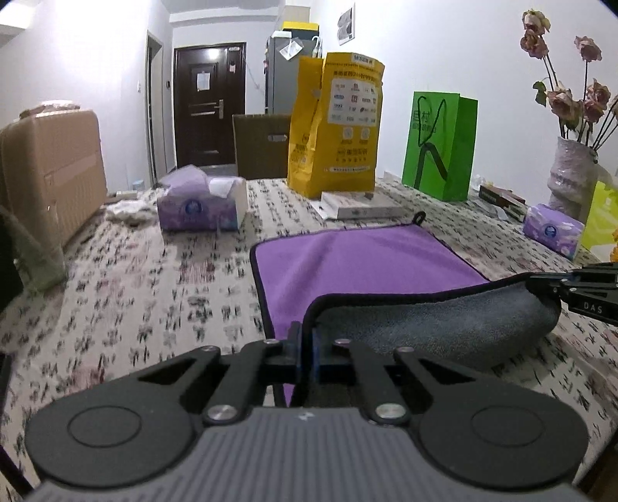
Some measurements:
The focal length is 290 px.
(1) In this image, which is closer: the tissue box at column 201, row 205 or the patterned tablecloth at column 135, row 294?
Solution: the patterned tablecloth
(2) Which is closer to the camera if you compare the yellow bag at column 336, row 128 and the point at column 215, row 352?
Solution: the point at column 215, row 352
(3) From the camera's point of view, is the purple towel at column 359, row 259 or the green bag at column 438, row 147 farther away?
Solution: the green bag
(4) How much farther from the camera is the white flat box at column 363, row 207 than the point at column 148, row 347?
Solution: 27.0 cm
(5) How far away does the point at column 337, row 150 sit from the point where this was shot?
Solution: 53.7 cm
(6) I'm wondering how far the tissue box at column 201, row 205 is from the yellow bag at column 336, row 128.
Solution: 29.2 cm
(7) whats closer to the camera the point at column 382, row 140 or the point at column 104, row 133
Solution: the point at column 382, row 140
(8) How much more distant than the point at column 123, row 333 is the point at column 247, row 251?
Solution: 15.2 cm
